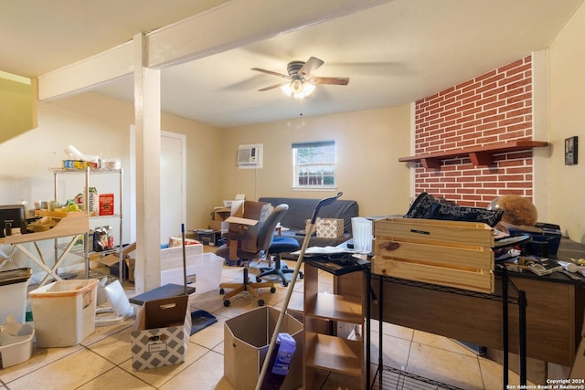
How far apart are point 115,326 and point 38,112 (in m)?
2.75

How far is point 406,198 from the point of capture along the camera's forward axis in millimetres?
4062

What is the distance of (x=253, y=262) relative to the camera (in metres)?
3.88

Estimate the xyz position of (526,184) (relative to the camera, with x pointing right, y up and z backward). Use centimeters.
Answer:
(227, 10, -254)

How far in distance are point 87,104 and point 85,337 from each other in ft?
9.96

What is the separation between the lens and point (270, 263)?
360 cm

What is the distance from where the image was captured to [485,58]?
2572 millimetres

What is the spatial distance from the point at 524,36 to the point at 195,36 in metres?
2.64

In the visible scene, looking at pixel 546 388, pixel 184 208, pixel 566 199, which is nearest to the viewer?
pixel 546 388

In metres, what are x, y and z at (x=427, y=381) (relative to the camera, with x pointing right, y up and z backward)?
(0.68, -0.94, -1.33)

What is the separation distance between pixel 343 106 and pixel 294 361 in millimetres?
3609

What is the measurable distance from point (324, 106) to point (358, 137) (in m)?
0.80

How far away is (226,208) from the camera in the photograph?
5188 mm

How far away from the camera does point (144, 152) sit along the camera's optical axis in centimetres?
217

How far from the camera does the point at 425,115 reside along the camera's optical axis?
3.74 meters

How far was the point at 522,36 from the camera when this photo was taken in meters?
2.17

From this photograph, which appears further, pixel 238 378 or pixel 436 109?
pixel 436 109

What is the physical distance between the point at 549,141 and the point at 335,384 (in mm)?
2737

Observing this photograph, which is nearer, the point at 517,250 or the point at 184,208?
the point at 517,250

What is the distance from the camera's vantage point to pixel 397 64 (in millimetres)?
2674

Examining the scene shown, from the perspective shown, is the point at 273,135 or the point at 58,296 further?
the point at 273,135

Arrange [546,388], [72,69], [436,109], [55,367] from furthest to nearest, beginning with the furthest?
[436,109], [72,69], [55,367], [546,388]

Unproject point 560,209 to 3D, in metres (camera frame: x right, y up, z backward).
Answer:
(2.23, -0.12, -2.19)
